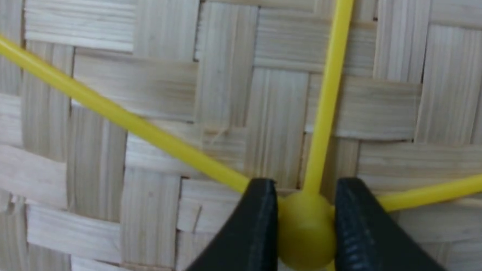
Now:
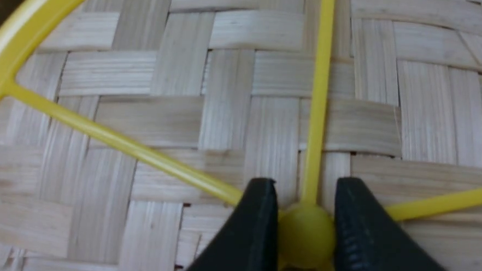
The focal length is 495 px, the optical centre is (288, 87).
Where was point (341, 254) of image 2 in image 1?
on the gripper
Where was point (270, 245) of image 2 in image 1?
on the gripper
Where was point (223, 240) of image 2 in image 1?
on the gripper
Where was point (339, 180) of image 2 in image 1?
on the gripper
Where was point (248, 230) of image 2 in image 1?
on the gripper
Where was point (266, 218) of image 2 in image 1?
on the gripper
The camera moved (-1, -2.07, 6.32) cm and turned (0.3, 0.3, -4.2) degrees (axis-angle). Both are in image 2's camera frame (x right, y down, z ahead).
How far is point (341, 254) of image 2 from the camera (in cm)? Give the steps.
In image 1: it moves with the camera, so can't triangulate
Depth by eye ≈ 10.3 cm
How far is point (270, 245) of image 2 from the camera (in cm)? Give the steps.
In image 1: it moves with the camera, so can't triangulate
Depth by eye ≈ 9.6 cm
